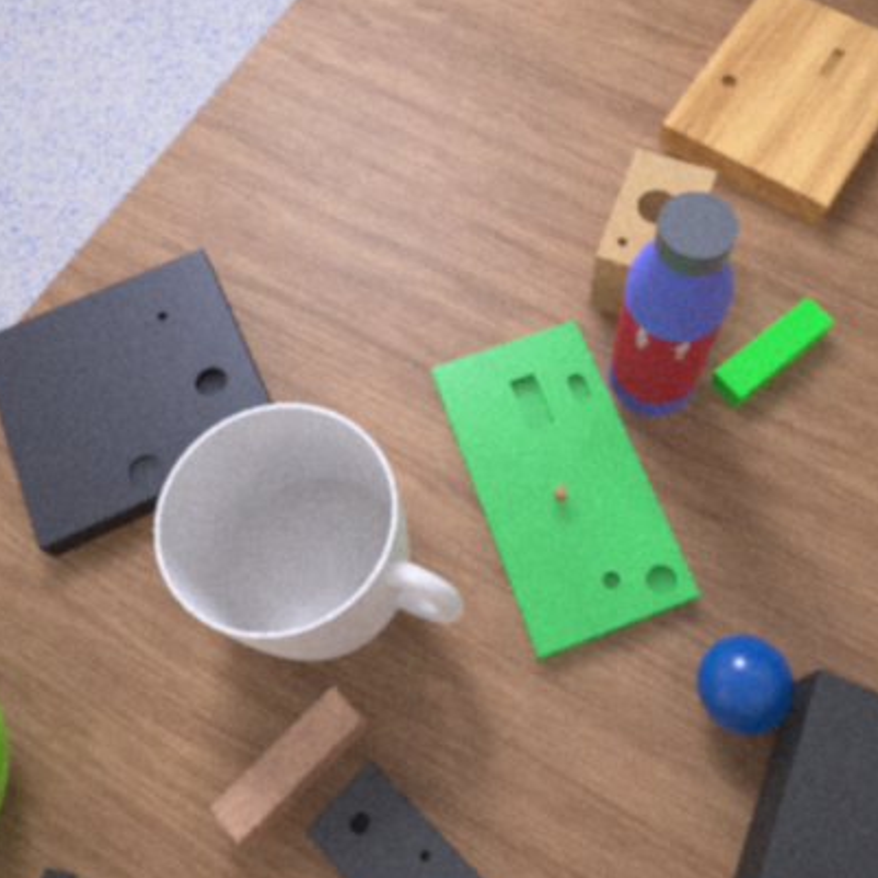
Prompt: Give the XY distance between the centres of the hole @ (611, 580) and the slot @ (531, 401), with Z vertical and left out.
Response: 9.4 cm

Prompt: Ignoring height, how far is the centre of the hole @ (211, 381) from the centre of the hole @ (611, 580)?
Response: 21.2 cm

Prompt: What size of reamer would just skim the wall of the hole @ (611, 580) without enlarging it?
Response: 0.8 cm

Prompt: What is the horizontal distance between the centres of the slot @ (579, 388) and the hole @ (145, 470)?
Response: 20.7 cm

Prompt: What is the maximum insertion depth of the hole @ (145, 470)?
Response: 0.3 cm

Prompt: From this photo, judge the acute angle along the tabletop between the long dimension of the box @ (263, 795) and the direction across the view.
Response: 44°

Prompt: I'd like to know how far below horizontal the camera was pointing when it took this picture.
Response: 68°

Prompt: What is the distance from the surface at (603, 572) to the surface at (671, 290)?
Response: 13.5 cm

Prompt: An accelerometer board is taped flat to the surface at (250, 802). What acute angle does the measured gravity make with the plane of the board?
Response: 90°

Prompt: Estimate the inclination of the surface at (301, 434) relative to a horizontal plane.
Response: 89°

